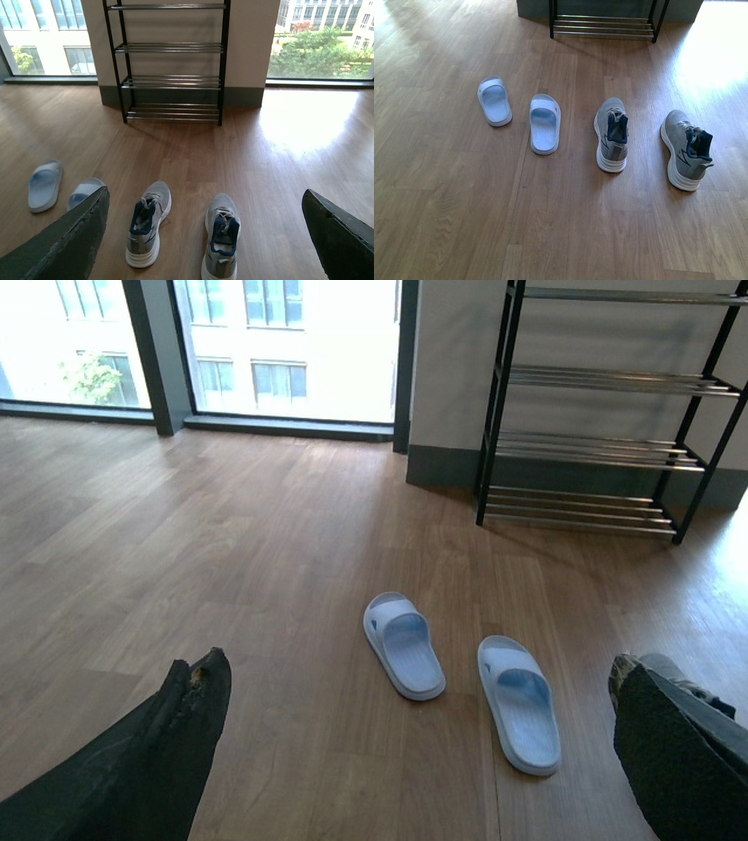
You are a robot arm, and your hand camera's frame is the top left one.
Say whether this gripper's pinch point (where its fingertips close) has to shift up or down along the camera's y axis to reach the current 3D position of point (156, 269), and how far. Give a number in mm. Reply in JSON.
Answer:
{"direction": "down", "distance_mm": 303}

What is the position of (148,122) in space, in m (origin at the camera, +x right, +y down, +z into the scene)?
(-0.205, -0.108, 1.224)

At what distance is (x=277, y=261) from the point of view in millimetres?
600

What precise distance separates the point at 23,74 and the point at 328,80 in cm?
236.7

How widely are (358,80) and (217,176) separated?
1.495 meters

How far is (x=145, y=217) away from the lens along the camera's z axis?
1.949 ft

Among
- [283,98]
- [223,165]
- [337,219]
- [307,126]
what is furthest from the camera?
[283,98]

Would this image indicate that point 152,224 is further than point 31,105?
No

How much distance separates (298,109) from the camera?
53.36 inches

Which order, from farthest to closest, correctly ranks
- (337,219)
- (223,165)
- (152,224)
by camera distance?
(223,165) > (152,224) > (337,219)

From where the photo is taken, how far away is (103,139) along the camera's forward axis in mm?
1075

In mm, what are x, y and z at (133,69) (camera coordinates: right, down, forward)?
(-303, -412, 1295)

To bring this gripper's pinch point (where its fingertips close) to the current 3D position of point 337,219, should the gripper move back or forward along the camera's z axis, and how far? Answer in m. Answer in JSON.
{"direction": "back", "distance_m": 0.021}

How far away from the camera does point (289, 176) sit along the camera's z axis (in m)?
0.854

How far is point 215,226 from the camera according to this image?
549 mm

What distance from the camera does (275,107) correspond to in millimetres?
1385

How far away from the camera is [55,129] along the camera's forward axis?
115.7 cm

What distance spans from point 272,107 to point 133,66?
84.0 centimetres

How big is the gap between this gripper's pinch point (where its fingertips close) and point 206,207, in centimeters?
66.8

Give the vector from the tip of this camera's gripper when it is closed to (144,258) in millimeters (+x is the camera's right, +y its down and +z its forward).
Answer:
(-115, 269, 484)

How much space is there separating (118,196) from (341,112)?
128.0 cm

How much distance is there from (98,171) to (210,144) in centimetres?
47.4

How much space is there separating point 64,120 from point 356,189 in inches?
53.47

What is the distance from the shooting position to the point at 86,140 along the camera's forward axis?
3.476 ft

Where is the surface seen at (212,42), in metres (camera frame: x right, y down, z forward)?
(0.127, -0.512, 1.171)

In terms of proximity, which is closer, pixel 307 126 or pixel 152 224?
pixel 152 224

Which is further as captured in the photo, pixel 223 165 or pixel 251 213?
pixel 223 165
